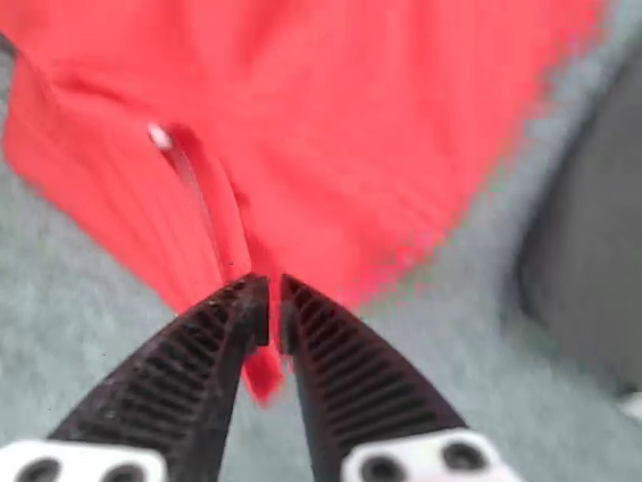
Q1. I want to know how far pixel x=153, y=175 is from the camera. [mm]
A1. 167 mm

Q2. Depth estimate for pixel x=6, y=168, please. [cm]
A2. 16.8 cm

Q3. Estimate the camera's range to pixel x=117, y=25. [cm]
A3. 16.0 cm

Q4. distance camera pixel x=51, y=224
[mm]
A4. 174 mm

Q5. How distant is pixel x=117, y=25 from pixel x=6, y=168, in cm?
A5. 6.0 cm

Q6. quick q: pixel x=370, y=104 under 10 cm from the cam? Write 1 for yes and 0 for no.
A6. 0

